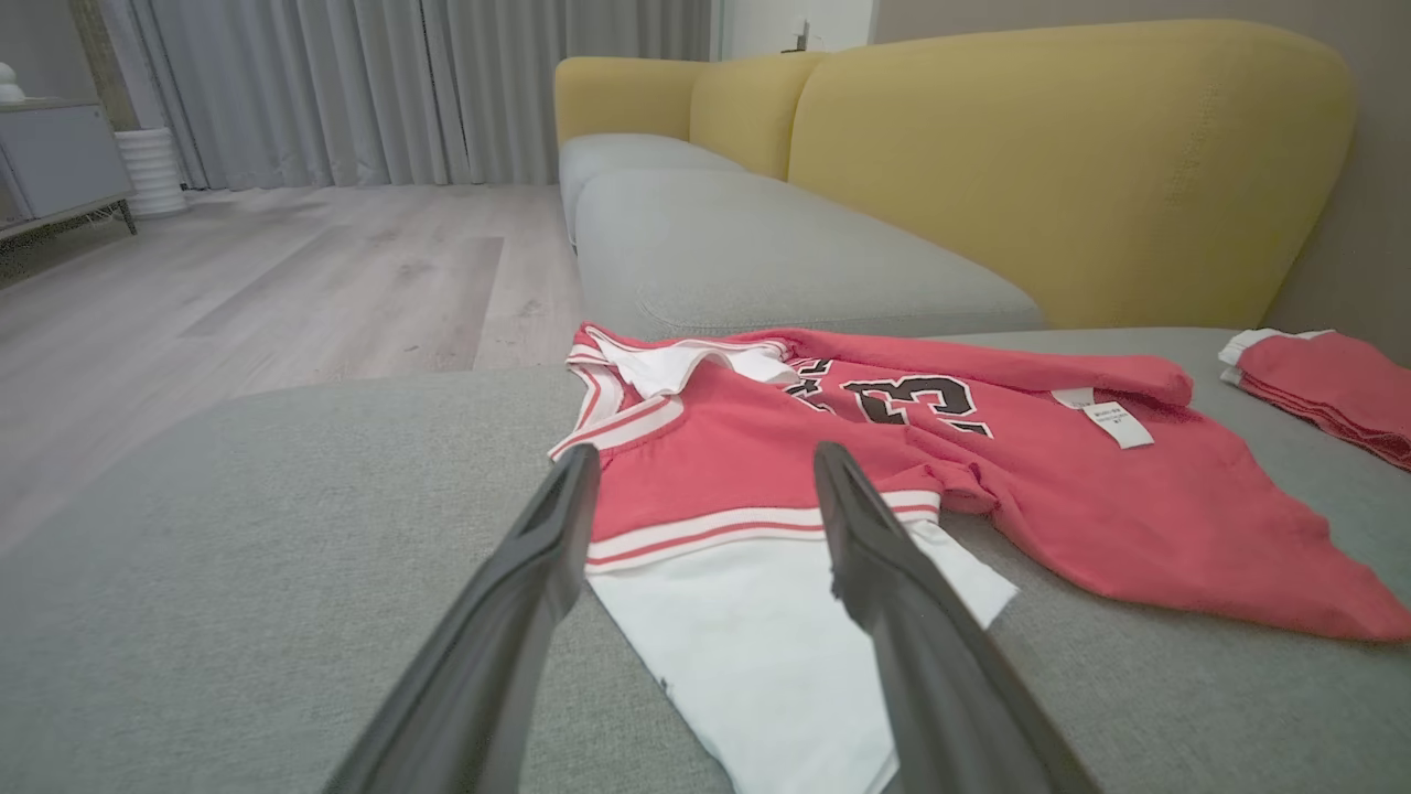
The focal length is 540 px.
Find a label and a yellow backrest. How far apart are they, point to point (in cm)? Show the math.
Label: pixel (1109, 415), depth ~ 31.4 cm
Yellow backrest: pixel (1109, 156), depth ~ 64.7 cm
Offset across the image ~ 41.7 cm
Depth offset = 64.7 - 31.4 = 33.3 cm
Straight-line distance = sqrt(offset across the image**2 + depth offset**2) = sqrt(41.7**2 + 33.3**2) = 53.4 cm
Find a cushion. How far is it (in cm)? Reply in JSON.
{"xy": [718, 251], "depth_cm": 71.7}
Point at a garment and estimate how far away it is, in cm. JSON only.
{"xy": [1275, 360], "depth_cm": 37.0}
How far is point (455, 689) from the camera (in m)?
0.060
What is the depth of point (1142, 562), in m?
0.214
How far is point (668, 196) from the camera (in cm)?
105.6
